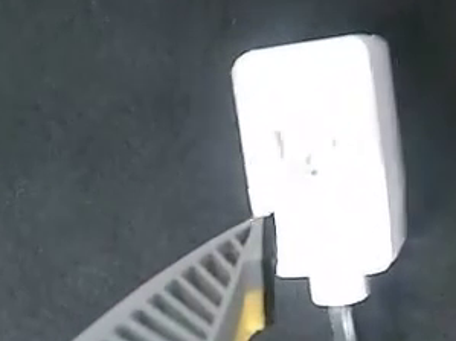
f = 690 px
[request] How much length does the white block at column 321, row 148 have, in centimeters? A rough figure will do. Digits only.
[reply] 6
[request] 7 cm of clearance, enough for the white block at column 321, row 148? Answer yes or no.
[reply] yes
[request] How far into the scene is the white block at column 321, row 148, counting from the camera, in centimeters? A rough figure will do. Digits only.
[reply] 15
